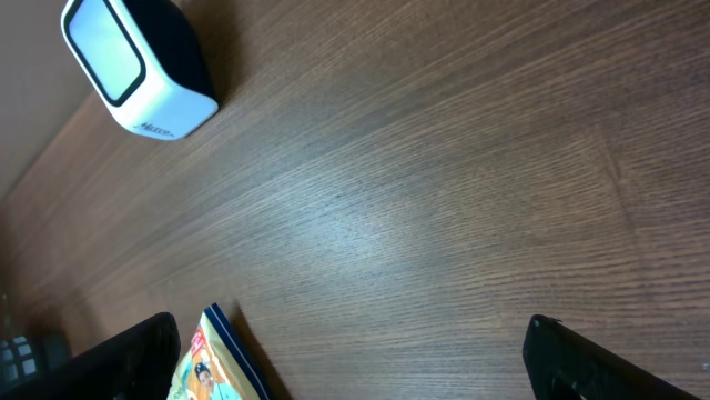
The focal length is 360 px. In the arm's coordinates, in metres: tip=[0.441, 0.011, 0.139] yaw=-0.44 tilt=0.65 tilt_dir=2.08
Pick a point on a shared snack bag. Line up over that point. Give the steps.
Shared snack bag: pixel (215, 376)
Going straight down, the gripper lands at: (478, 243)
Gap right in the picture ≈ -0.222 m
Gap up in the picture ≈ -0.144 m
Picture right, in the arm's axes = (cos(yaw), sin(yaw)) = (cos(-0.44), sin(-0.44)) = (0.905, -0.426)
Picture up, in the arm's axes = (-sin(yaw), cos(yaw)) = (0.426, 0.905)
Move = gap right * picture right + gap up * picture up = -0.222 * (0.905, -0.426) + (-0.144) * (0.426, 0.905) = (-0.262, -0.036) m
Target = tip + move = (0.441, 0.011) + (-0.262, -0.036) = (0.179, -0.025) m
Length of the move = sqrt((-0.262)^2 + (-0.036)^2) = 0.264 m
Lined up already (within 0.02 m)? 0.264 >= 0.02, so no
